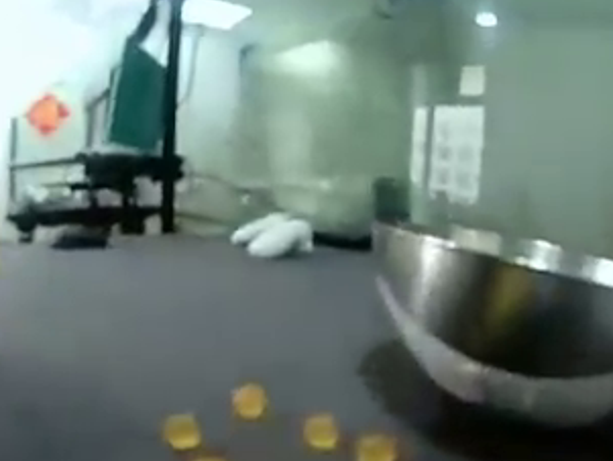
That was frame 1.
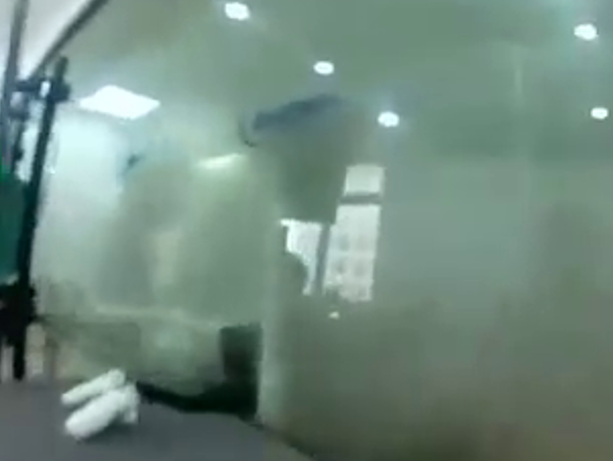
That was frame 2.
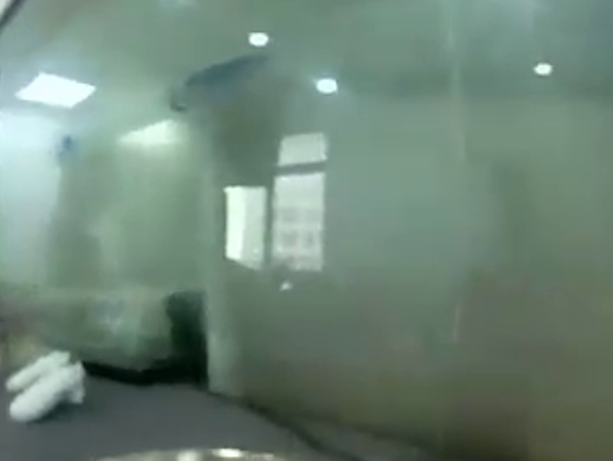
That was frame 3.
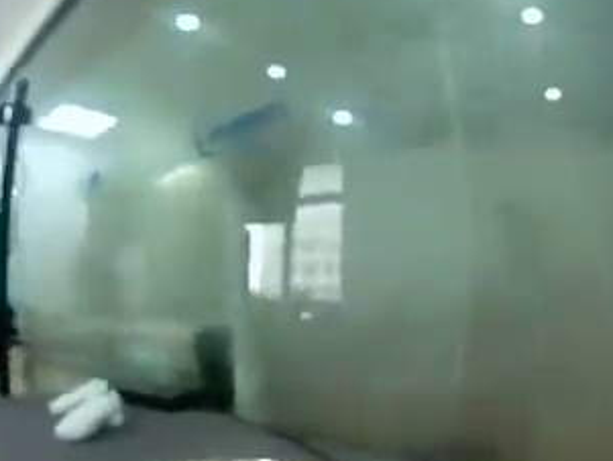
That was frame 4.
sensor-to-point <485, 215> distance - 52 cm
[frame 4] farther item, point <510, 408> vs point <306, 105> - Point <306, 105>
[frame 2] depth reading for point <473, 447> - 46 cm
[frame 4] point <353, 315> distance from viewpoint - 62 cm
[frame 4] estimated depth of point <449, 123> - 56 cm
